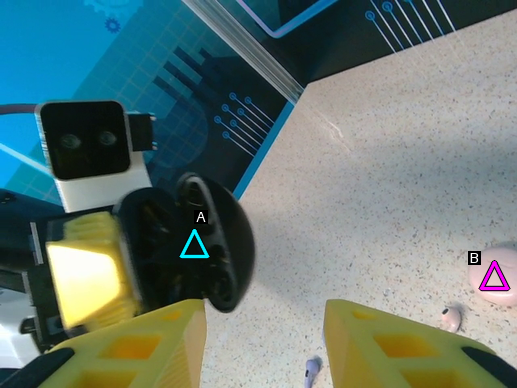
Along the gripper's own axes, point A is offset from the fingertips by 24 mm left, 10 mm up and 22 mm forward.
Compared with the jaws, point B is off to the right.
